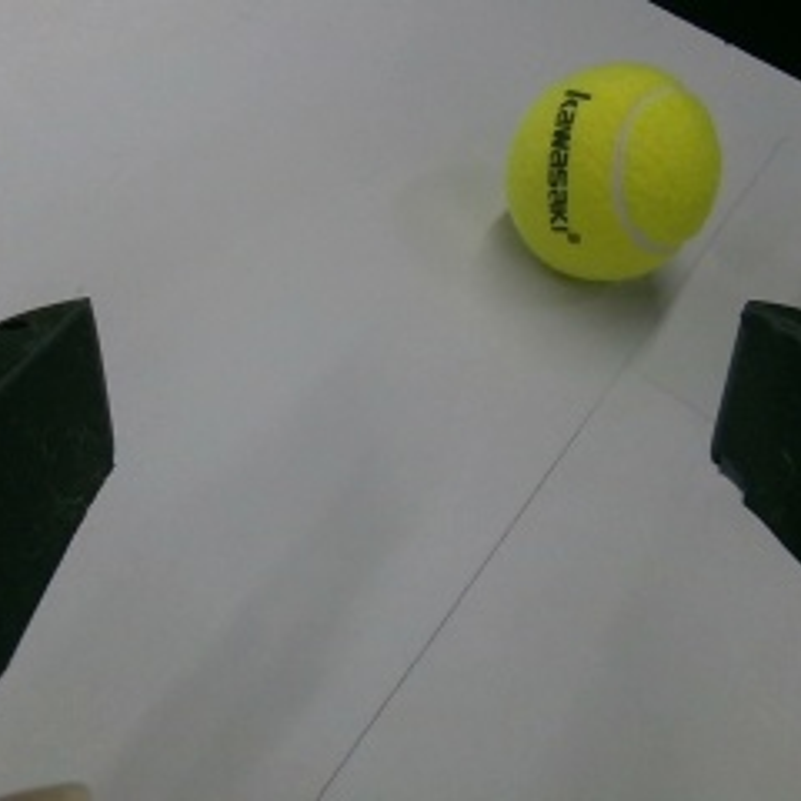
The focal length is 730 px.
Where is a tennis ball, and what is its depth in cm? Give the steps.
Pixel: (615, 151)
Endpoints: (614, 65), (614, 278)
Apparent span = 278 - 65 = 213 px
Actual span ≈ 6.3 cm
Distance = focal length · actual span / apparent span = 730 · 6.3 / 213 = 21.6 cm
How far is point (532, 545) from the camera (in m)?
0.193
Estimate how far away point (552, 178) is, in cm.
21.6
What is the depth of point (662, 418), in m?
0.227
